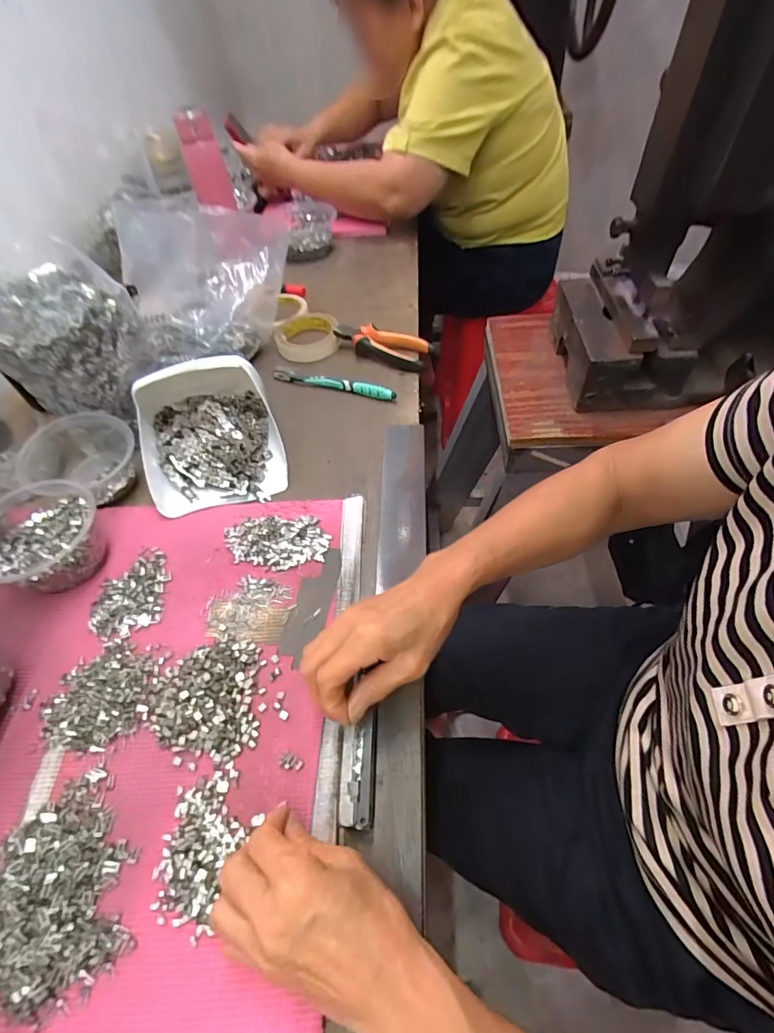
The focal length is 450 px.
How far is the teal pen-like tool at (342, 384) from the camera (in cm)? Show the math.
Opposite edges: (273, 372), (396, 396)
Real size across the view ≈ 17.2 cm
Size in the image = √((396 − 273)² + (396 − 372)²) = 125 px
Depth = focal length × real size ÷ size in the image = 450 × 17.2 ÷ 125 = 61.9 cm
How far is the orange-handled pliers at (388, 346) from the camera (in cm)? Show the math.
Opposite edges: (333, 331), (430, 358)
Real size across the view ≈ 14.7 cm
Size in the image = √((430 − 333)² + (358 − 331)²) = 101 px
Depth = focal length × real size ÷ size in the image = 450 × 14.7 ÷ 101 = 65.5 cm
